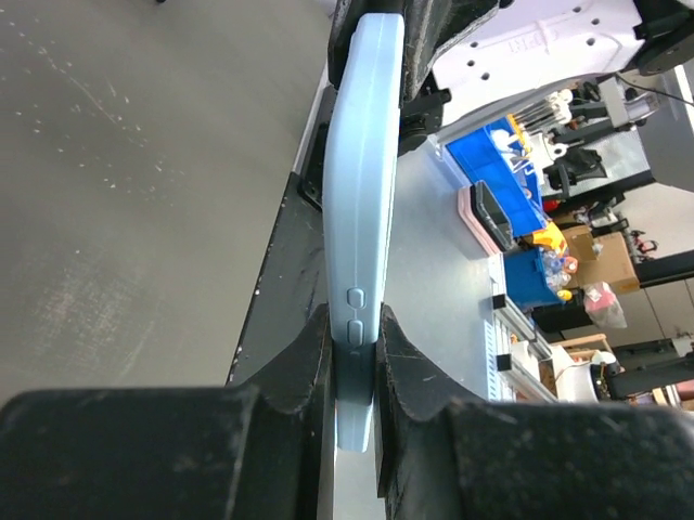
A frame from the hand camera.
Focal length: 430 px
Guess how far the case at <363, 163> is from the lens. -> 7 centimeters.
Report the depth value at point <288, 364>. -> 9 centimeters.
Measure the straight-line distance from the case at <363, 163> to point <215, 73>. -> 39 centimeters.
